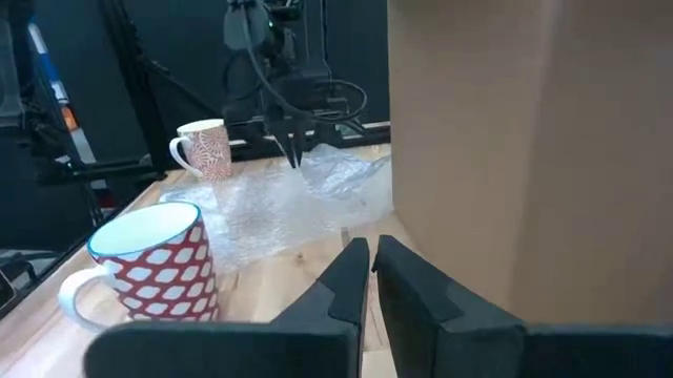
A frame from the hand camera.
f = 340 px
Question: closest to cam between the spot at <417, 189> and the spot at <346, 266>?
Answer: The spot at <346, 266>.

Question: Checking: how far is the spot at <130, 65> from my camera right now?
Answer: 69.4 cm.

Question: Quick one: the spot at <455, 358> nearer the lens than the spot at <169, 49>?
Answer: Yep.

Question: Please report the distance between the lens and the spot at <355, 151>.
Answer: 74.4 cm.

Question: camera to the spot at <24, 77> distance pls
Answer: 63.8 cm.

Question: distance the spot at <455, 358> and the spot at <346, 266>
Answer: 3.5 cm.

